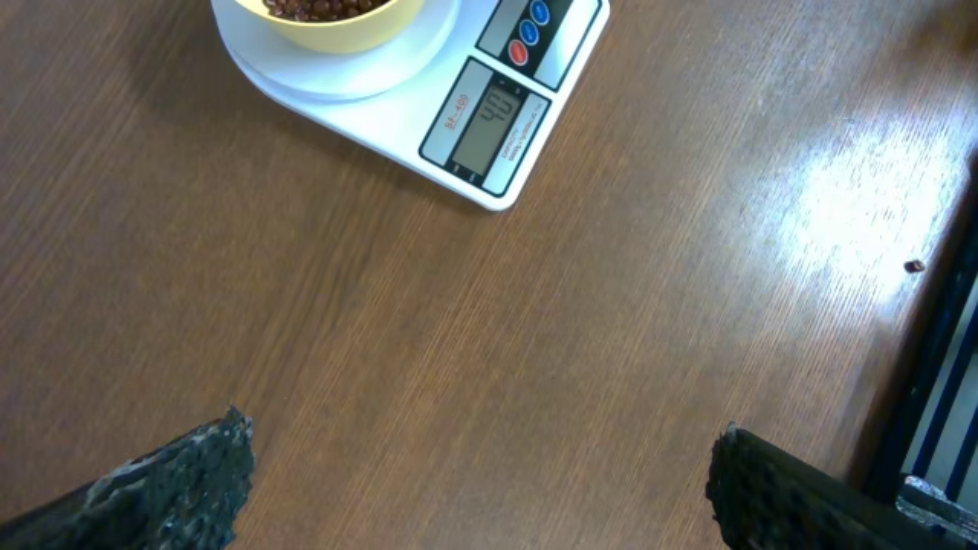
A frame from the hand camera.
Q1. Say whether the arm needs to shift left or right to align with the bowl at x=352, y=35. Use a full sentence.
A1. Measured against the claw, the bowl at x=352, y=35 lies left.

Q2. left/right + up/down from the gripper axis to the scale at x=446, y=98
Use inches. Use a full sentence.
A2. The sideways and vertical offset from the gripper's axis to the scale at x=446, y=98 is 1.0 inches left and 1.5 inches up.

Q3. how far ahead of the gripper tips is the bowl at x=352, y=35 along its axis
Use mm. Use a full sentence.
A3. The approach depth from the fingertips to the bowl at x=352, y=35 is about 198 millimeters.

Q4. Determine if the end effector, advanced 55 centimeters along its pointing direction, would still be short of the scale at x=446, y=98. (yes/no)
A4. No

